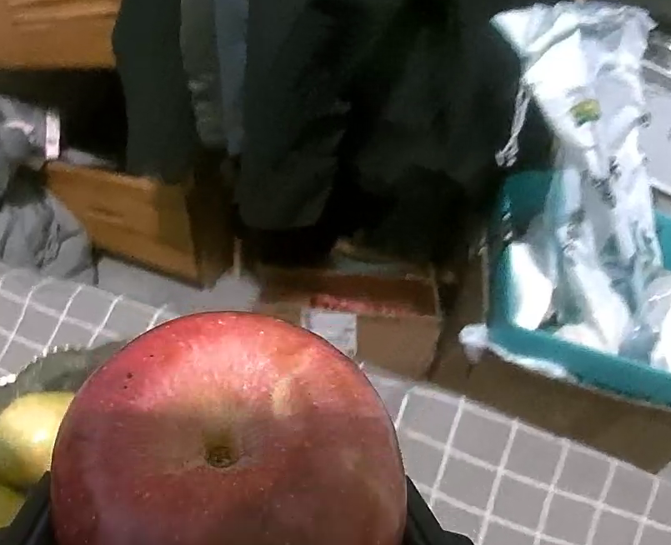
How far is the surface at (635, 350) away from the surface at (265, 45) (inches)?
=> approx. 18.6 in
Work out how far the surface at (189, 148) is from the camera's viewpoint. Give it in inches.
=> approx. 23.7 in
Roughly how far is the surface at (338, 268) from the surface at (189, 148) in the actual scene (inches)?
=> approx. 12.3 in
